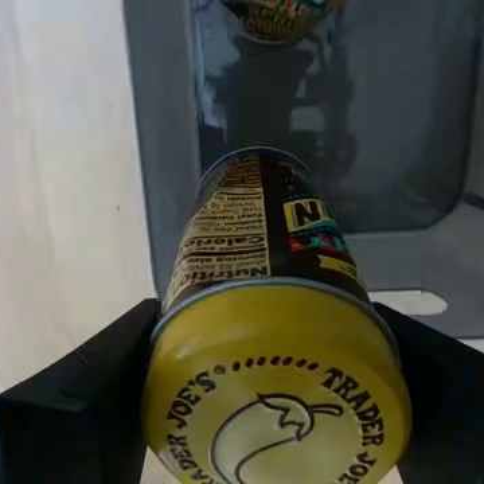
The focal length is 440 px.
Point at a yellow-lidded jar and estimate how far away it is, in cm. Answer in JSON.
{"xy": [270, 363], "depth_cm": 6.8}
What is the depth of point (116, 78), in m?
0.192
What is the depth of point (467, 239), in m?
0.204
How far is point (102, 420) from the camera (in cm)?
6.5
